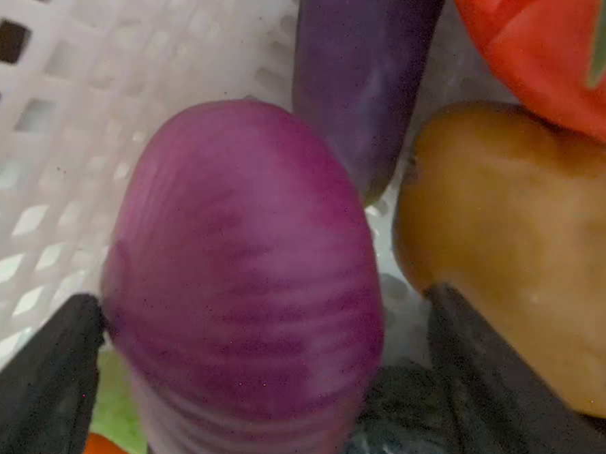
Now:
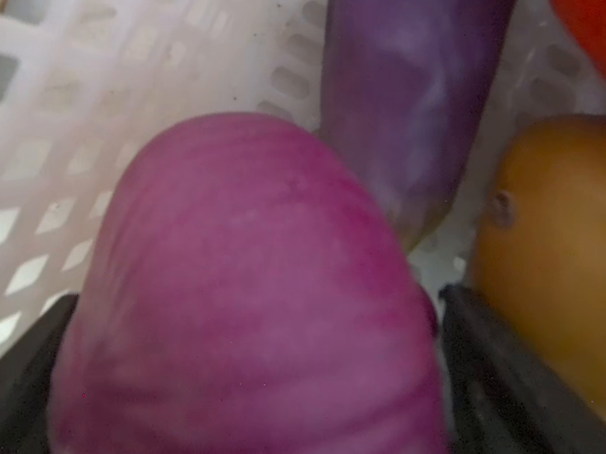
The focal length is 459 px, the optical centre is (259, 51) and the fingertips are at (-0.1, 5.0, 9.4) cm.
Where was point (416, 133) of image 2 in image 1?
[360, 117]
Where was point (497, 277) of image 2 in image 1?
[412, 217]
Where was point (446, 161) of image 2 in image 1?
[385, 139]
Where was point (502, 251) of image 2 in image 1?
[413, 199]
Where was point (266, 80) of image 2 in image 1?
[251, 77]
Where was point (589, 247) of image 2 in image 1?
[465, 188]
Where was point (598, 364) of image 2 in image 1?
[470, 270]
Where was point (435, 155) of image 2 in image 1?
[376, 134]
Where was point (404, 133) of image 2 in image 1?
[352, 117]
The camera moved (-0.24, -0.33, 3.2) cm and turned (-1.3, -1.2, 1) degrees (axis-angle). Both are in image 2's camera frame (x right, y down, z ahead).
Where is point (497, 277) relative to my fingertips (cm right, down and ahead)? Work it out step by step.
Same point in image 1: (412, 217)
Lens distortion: small
Without the rotation = (412, 217) rotated by (1.3, 1.2, -1) degrees = (424, 204)
Disparity in x = 424 - 497 = -73 px
Pixels from centre = 424 - 259 = 165 px
Depth = (focal length × move right - pixels from centre × move ahead) / disparity = (459 × (-0.24) - 165 × 3.2) / (-73) = (-110.16 - 528) / (-73) = -638.16 / (-73) = 8.7 cm
Right of the camera ≈ 4.5 cm
Down from the camera ≈ 4.0 cm
Offset = (right, down, depth) - fingertips = (4.5, 4.0, 8.7) - (-0.1, 5.0, 9.4) = (4.6, -1.0, -0.7) cm
Between the fingers? maybe
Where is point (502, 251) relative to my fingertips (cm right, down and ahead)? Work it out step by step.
Same point in image 1: (413, 199)
Lens distortion: small
Without the rotation = (413, 199) rotated by (1.3, 1.2, -1) degrees = (425, 186)
Disparity in x = 425 - 502 = -77 px
Pixels from centre = 425 - 259 = 166 px
Depth = (focal length × move right - pixels from centre × move ahead) / disparity = (459 × (-0.24) - 166 × 3.2) / (-77) = (-110.16 - 531.2) / (-77) = -641.36 / (-77) = 8.3 cm
Right of the camera ≈ 4.4 cm
Down from the camera ≈ 3.4 cm
Offset = (right, down, depth) - fingertips = (4.4, 3.4, 8.3) - (-0.1, 5.0, 9.4) = (4.5, -1.6, -1.1) cm
Between the fingers? no
